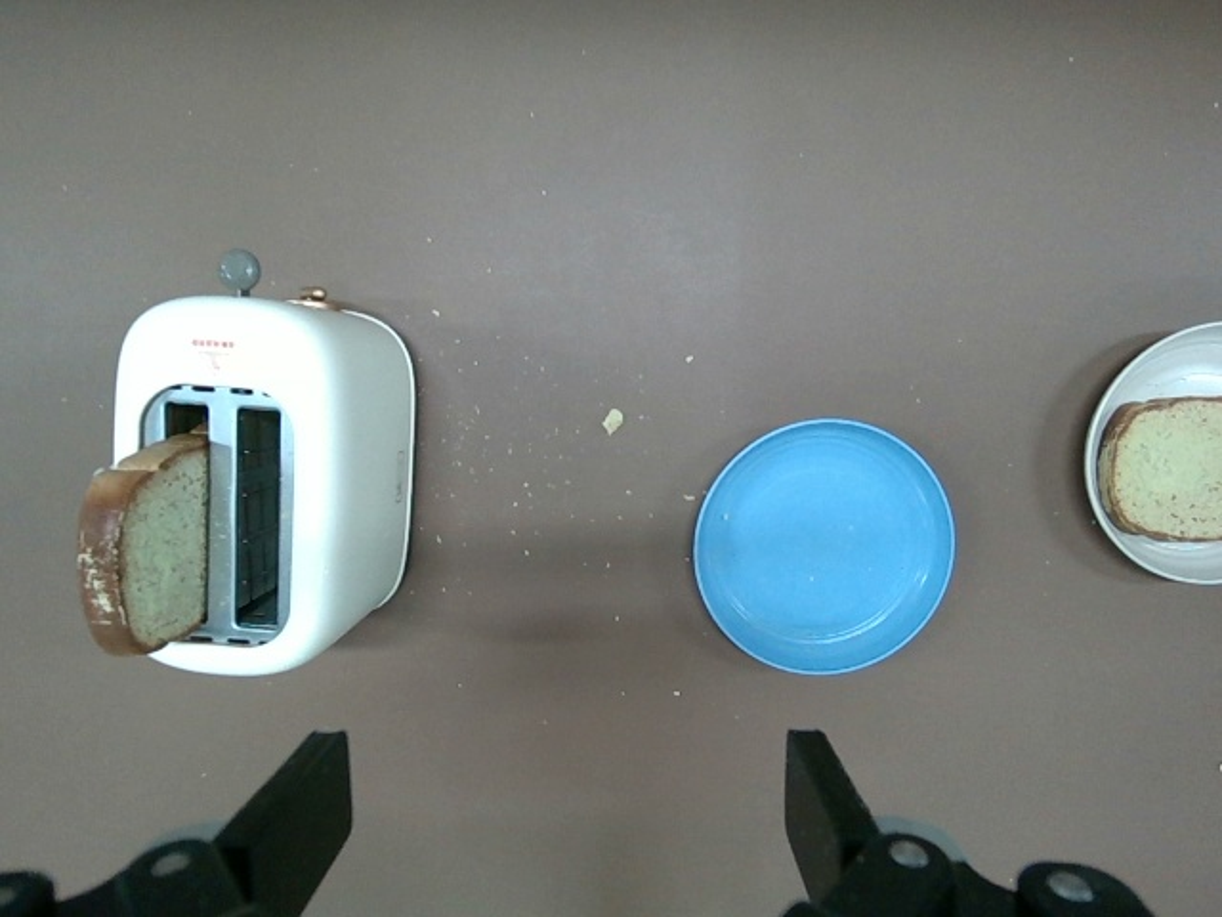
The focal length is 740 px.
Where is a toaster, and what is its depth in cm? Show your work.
Pixel: (298, 386)
Endpoints: (254, 674), (268, 299)
Size in pixels = √((268 - 254)² + (674 - 299)²) = 375 px
Actual size ≈ 21.6 cm
Distance = focal length × actual size / size in pixels = 740 × 21.6 / 375 = 42.6 cm
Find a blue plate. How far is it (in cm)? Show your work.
Pixel: (825, 526)
Endpoints: (731, 639), (916, 454)
Size in pixels = √((916 - 731)² + (639 - 454)²) = 262 px
Actual size ≈ 19.9 cm
Distance = focal length × actual size / size in pixels = 740 × 19.9 / 262 = 56.2 cm
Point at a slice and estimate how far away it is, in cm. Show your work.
Pixel: (142, 549)
Endpoints: (142, 449), (142, 652)
Size in pixels = 652 - 449 = 203 px
Actual size ≈ 10.3 cm
Distance = focal length × actual size / size in pixels = 740 × 10.3 / 203 = 37.5 cm
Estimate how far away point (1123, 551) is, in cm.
55.9
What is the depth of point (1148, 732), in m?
0.600
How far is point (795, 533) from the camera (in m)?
0.578
